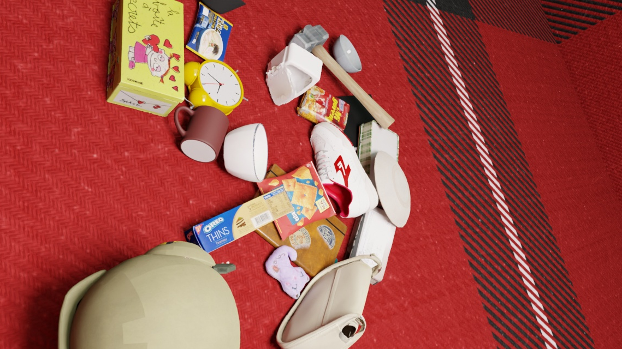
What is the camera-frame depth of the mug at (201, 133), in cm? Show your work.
Edge pixels: (202, 105), (202, 162)
Actual size across the view ~ 10.7 cm
Apparent size = 162 - 105 = 57 px
Focal length ~ 500 px
Depth = focal length * actual size / apparent size = 500 * 10.7 / 57 = 93.9 cm
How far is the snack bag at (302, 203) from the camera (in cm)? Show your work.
Edge pixels: (267, 177), (293, 233)
Actual size across the view ~ 13.0 cm
Apparent size = sqrt((293 - 267)**2 + (233 - 177)**2) = 62 px
Depth = focal length * actual size / apparent size = 500 * 13.0 / 62 = 104.8 cm
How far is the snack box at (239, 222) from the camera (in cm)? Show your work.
Edge pixels: (188, 242), (287, 195)
Actual size across the view ~ 20.4 cm
Apparent size = sqrt((287 - 188)**2 + (242 - 195)**2) = 110 px
Depth = focal length * actual size / apparent size = 500 * 20.4 / 110 = 92.7 cm
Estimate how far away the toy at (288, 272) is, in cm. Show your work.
Edge pixels: (272, 251), (304, 286)
Actual size across the view ~ 9.5 cm
Apparent size = sqrt((304 - 272)**2 + (286 - 251)**2) = 47 px
Depth = focal length * actual size / apparent size = 500 * 9.5 / 47 = 101.1 cm
